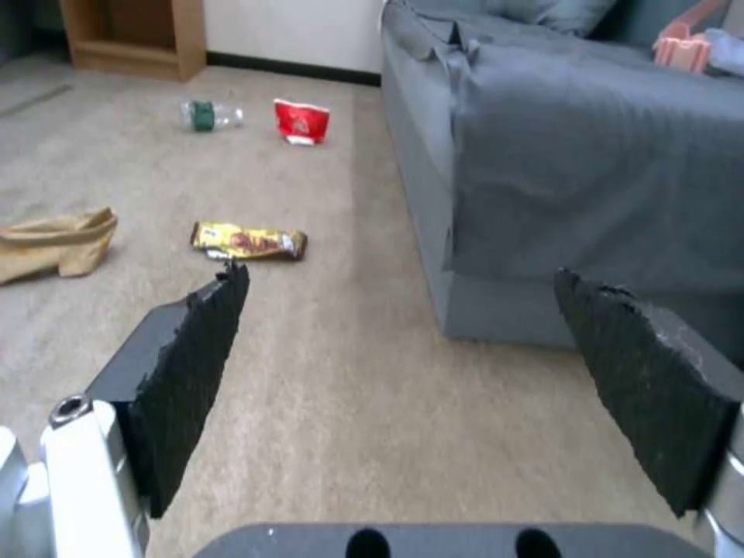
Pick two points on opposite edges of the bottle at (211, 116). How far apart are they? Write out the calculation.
Physical size ≈ 17.3 cm
Endpoints: (181, 116), (242, 116)
Size in the image = 242 − 181 = 61 px
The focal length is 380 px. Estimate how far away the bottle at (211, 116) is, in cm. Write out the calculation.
Depth = focal length × physical size ÷ size in the image = 380 × 17.3 ÷ 61 = 107.8 cm
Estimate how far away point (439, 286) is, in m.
0.60
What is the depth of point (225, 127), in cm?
116.8
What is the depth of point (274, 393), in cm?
48.1
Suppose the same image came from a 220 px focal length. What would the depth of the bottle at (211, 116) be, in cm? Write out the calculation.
Depth = focal length × physical size ÷ size in the image = 220 × 17.3 ÷ 61 = 62.4 cm
